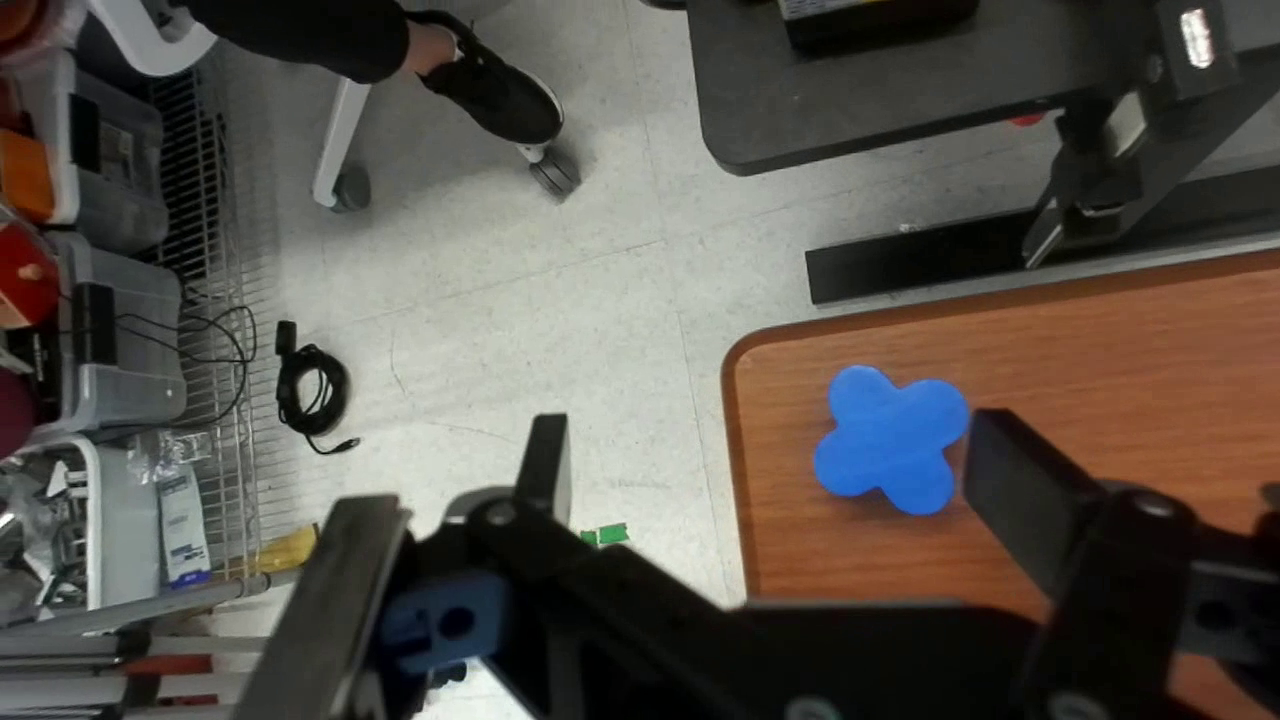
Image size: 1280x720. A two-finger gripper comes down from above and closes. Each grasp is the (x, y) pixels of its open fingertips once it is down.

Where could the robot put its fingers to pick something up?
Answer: [[792, 421], [991, 458]]

